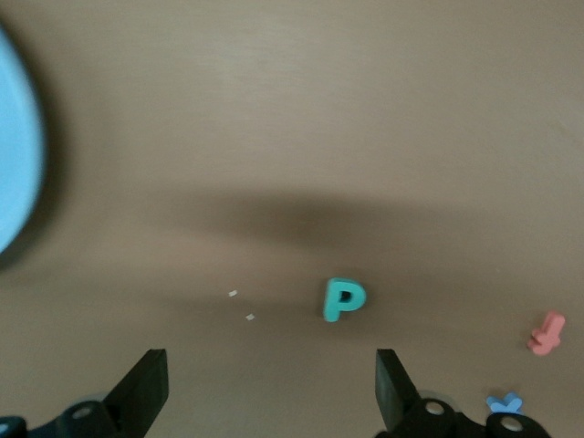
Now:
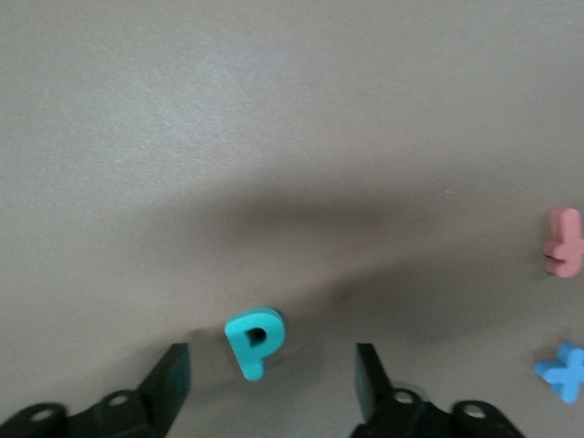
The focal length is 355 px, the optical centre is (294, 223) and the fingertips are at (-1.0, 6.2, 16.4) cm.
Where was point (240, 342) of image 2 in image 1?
[333, 296]
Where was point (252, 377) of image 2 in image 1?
[329, 319]
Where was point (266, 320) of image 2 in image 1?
[356, 290]
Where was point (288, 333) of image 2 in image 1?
[364, 303]
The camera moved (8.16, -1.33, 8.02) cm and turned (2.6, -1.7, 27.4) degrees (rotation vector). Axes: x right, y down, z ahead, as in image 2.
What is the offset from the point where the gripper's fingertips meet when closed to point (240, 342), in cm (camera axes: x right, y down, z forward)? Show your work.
Same point in image 1: (333, 296)
Lens distortion: small
With the camera's turn undone = (333, 296) rotated by (-2.6, 1.7, -27.4) degrees = (377, 284)
Parallax in x = 377 - 240 = 137 px
Pixels from centre = 377 - 294 = 83 px
Depth = (focal length * move right - pixels from centre * move ahead) / parallax = (355 * 8.16 - 83 * 8.02) / 137 = (2896.8 - 665.66) / 137 = 2231.14 / 137 = 16.3 cm
Right of the camera = (x - centre x) * depth / focal length = (240 - 294) * 16.3 / 355 = -2.5 cm
Down from the camera = (y - centre y) * depth / focal length = (342 - 223) * 16.3 / 355 = 5.5 cm
From the fingertips = (right, down, depth) - fingertips = (-2.5, 5.5, 16.3) - (-1.0, 6.2, 16.4) = (-1.5, -0.7, -0.1) cm
If I closed now, would that point be between the fingertips? yes
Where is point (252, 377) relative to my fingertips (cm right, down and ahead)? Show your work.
Same point in image 1: (329, 319)
Lens distortion: small
With the camera's turn undone = (329, 319) rotated by (-2.6, 1.7, -27.4) degrees = (385, 306)
Parallax in x = 385 - 252 = 133 px
Pixels from centre = 385 - 294 = 91 px
Depth = (focal length * move right - pixels from centre * move ahead) / parallax = (355 * 8.16 - 91 * 8.02) / 133 = (2896.8 - 729.82) / 133 = 2166.98 / 133 = 16.3 cm
Right of the camera = (x - centre x) * depth / focal length = (252 - 294) * 16.3 / 355 = -1.9 cm
Down from the camera = (y - centre y) * depth / focal length = (377 - 223) * 16.3 / 355 = 7.1 cm
From the fingertips = (right, down, depth) - fingertips = (-1.9, 7.1, 16.3) - (-1.0, 6.2, 16.4) = (-0.9, 0.9, -0.1) cm
If I closed now, would that point be between the fingertips? yes
